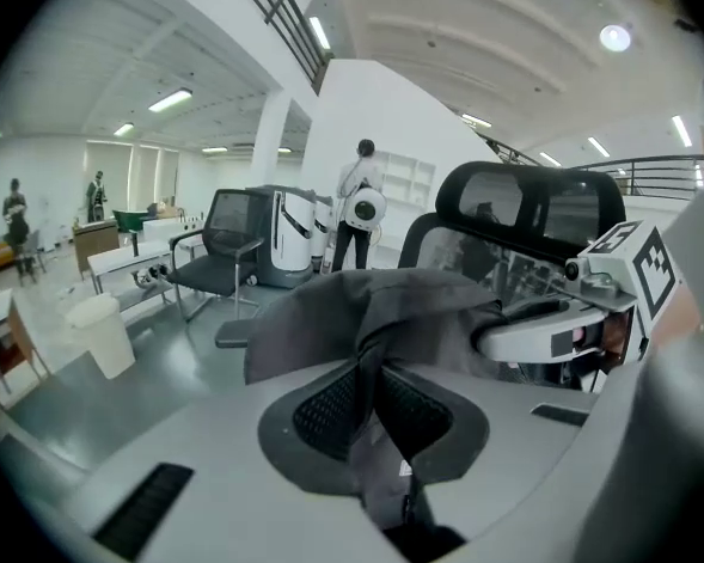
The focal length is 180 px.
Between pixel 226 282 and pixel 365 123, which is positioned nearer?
pixel 226 282

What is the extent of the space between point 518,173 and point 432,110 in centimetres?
302.1

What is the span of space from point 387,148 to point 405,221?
3.707ft

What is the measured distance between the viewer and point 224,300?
1471 millimetres

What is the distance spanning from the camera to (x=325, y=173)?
99.21 inches

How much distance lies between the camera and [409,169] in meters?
2.24

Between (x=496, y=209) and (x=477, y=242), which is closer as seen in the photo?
(x=496, y=209)

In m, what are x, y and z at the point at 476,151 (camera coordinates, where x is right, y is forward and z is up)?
(1.880, 2.002, 1.983)

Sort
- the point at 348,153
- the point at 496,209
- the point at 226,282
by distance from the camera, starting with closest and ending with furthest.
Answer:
the point at 496,209
the point at 226,282
the point at 348,153

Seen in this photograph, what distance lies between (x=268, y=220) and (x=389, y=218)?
1684 mm

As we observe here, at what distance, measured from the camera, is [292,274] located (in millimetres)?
1817

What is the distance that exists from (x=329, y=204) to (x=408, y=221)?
45.98 inches

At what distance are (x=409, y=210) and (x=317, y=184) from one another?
148.3 centimetres

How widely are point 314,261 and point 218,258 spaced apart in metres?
1.30

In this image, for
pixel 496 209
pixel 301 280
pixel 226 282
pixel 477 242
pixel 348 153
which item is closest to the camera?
pixel 496 209

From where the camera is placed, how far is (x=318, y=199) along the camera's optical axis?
86.88 inches

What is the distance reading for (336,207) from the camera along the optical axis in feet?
8.24

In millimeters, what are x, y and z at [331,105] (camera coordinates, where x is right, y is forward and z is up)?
(-367, 2140, 2776)

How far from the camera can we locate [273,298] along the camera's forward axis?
5.546 feet

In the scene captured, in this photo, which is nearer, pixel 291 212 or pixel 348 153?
pixel 291 212

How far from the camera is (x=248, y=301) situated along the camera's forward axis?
4.970 ft

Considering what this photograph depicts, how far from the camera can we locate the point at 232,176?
4612 millimetres

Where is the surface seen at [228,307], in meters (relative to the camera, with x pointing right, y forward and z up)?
(-1.060, 1.404, -0.235)
